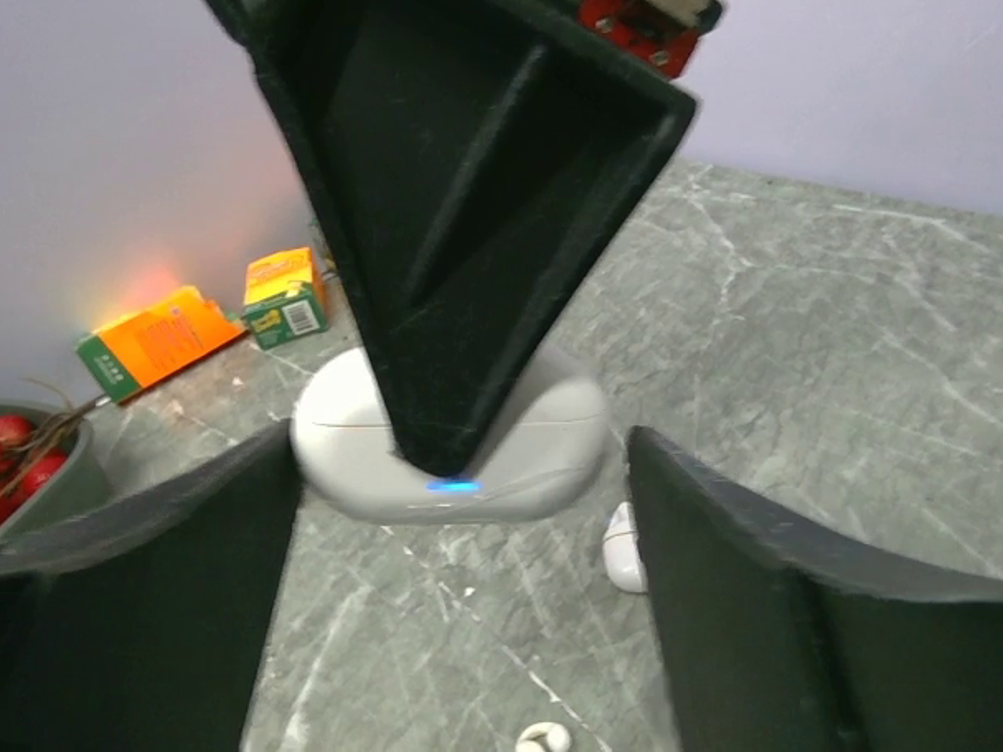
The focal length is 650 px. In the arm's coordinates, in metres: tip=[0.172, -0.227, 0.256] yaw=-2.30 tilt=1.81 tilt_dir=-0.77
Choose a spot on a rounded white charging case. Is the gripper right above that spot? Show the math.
Rounded white charging case: pixel (541, 454)
Going straight down, the gripper lands at: (468, 437)
Error right in the image ~ 0.018 m
Error up in the image ~ -0.015 m
Image right, in the arm's axes = (cos(yaw), sin(yaw)) = (cos(-2.30), sin(-2.30)) = (-0.666, -0.746)
Image up, in the arm's axes = (-sin(yaw), cos(yaw)) = (0.746, -0.666)
Move = error right * image right + error up * image up = 0.018 * (-0.666, -0.746) + (-0.015) * (0.746, -0.666) = (-0.023, -0.003) m
New position = tip + move = (0.172, -0.227) + (-0.023, -0.003) = (0.149, -0.230) m
Length of the move = sqrt((-0.023)**2 + (-0.003)**2) = 0.023 m
Lined up (within 0.02 m)? 0.023 >= 0.02, so no
